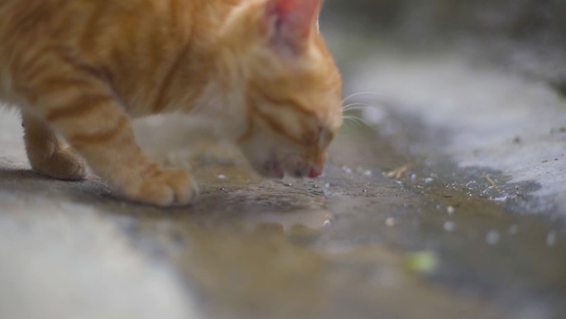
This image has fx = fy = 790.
(1) Compute the depth of the debris in water at <421, 262> in camera coordinates. Roughly is fine. Say it as you would aloud.
Solution: twenty-eight centimetres
(2) Can you tell if the point at <49, 48> is more than 20 centimetres away from the camera?
Solution: yes
(3) Camera distance of the point at <149, 74>? Roughly is fine. Say it as you would aloud.
Solution: thirty-five centimetres
(4) The point at <307, 97> is how far from the camera? Roughly is fine. Say it as you would aloud.
Solution: thirty-five centimetres
(5) Compute the depth of the point at <100, 150> in camera coordinates. Roughly is fine. Say it as you would aloud.
Solution: thirty-four centimetres
